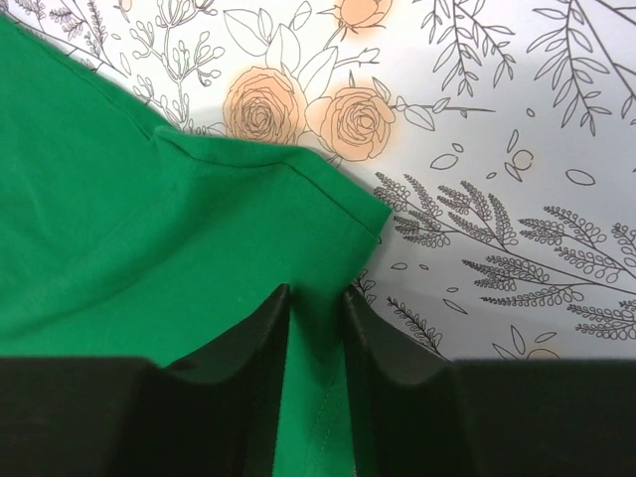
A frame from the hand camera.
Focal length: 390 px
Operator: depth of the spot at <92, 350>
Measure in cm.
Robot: about 24.2 cm
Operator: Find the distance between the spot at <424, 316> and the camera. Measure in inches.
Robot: about 5.7 in
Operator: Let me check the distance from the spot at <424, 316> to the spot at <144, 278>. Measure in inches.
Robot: about 5.7 in
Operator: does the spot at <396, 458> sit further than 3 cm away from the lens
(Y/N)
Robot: Y
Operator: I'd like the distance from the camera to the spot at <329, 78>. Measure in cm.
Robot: about 14.2 cm
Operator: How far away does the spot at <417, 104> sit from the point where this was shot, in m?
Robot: about 0.130 m
